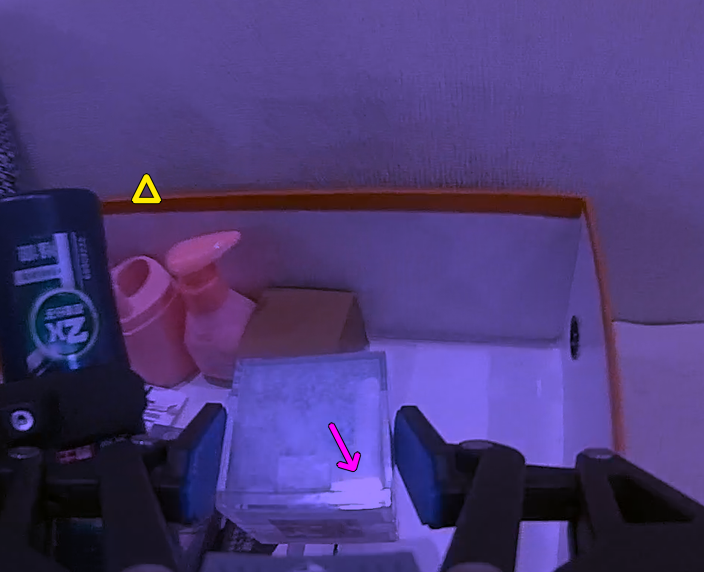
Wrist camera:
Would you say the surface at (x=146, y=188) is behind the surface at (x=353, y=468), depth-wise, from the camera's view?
Yes
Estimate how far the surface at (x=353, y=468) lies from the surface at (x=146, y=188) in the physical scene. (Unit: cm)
The segment joining the surface at (x=146, y=188) and the surface at (x=353, y=468) has a length of 28.0 cm.
